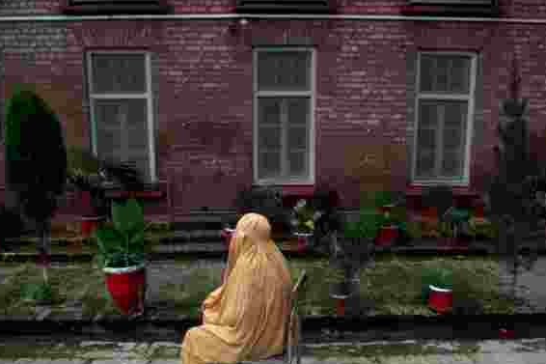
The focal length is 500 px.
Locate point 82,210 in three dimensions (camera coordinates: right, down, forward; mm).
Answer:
(-3496, 549, 9141)

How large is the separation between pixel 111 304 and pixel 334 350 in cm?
293

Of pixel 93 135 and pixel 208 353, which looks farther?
pixel 93 135

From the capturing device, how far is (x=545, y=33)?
9.40 m

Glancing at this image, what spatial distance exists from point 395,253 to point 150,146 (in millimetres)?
4775

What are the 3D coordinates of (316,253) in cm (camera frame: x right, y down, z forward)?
(74, 122, 843)

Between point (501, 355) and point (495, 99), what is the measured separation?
220 inches

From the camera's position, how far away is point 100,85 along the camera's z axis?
9244 mm

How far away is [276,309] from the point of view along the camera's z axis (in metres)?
3.90

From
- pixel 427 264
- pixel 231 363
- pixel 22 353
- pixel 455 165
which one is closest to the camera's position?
pixel 231 363

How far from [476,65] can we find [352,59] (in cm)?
232

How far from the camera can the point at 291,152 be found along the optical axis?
9.47 m

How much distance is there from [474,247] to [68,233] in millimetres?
7153

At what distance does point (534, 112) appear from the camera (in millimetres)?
9599

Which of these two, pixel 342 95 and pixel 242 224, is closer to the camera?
pixel 242 224

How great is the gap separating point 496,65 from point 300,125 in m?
3.72

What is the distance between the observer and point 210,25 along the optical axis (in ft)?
29.6

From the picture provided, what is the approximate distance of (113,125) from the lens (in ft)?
30.6

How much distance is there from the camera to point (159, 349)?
545cm

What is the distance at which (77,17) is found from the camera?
8.90 meters

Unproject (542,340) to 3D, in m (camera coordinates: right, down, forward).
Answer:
(3.15, 1.86, 5.77)

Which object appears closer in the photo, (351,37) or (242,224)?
(242,224)

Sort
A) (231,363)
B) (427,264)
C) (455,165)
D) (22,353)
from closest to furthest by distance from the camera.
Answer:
(231,363)
(22,353)
(427,264)
(455,165)
